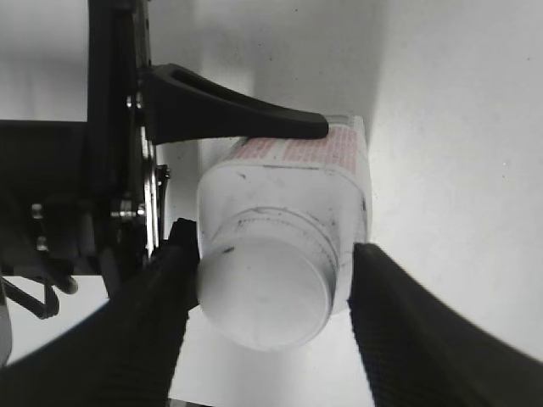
- gripper tip distance to the bottle: 2 cm
